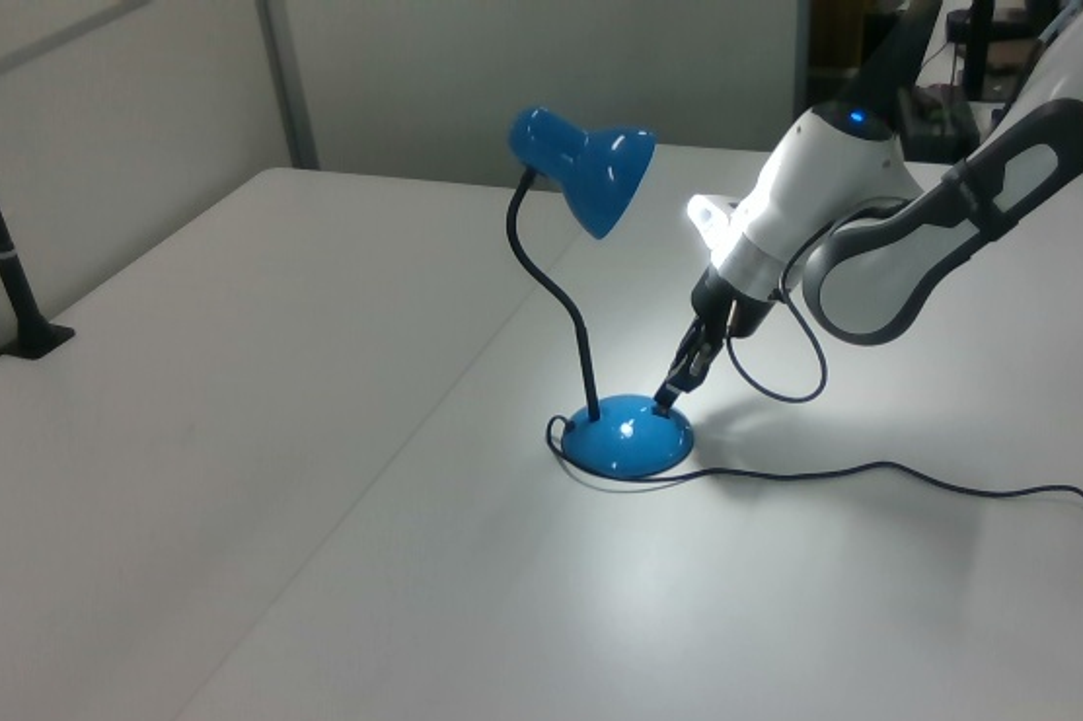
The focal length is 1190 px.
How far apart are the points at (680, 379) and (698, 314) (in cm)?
6.6
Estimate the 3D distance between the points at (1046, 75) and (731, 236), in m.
0.300
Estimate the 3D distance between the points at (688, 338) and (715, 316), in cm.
5.1
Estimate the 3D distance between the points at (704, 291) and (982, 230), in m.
0.287
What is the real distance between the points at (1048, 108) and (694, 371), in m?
0.398
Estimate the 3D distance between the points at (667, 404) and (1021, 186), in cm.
44.2
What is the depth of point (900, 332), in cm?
98.4
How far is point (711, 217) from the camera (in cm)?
111.7
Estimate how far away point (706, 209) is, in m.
1.123
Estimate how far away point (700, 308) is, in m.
1.137
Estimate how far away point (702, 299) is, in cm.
113.3
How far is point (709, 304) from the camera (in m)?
1.127
